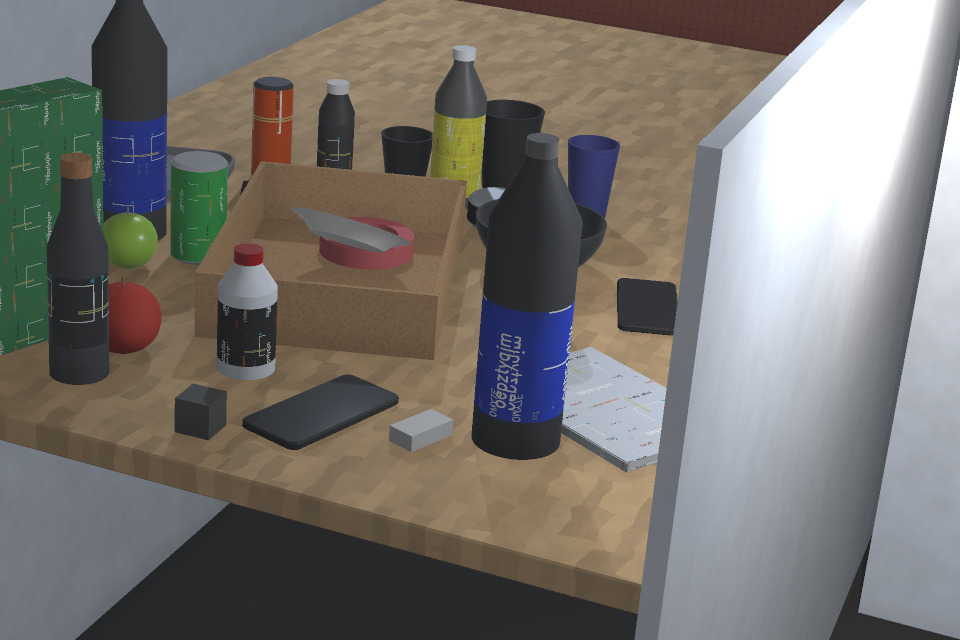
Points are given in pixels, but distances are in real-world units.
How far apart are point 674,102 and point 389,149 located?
0.691 m

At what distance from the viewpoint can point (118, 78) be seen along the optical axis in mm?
2099

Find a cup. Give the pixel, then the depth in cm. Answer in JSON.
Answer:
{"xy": [592, 170], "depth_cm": 231.0}

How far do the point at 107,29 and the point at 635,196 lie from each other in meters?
0.769

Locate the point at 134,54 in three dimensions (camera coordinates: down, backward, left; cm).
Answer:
(-30.7, -209.1, 39.9)

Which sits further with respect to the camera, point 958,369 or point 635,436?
point 958,369

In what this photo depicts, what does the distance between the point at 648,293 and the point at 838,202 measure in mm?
258

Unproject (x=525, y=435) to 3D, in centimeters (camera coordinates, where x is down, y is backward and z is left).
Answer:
(11.1, -173.6, -4.4)

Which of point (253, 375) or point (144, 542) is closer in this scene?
point (253, 375)

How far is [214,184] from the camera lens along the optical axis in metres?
2.102

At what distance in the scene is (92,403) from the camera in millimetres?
1789

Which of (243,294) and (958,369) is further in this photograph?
(958,369)

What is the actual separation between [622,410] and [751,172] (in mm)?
408

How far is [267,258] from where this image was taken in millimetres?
2166

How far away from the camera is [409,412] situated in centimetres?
182.2

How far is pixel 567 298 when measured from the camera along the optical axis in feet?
5.569

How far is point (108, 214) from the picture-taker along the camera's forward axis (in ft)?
7.118

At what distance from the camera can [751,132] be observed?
146.6cm
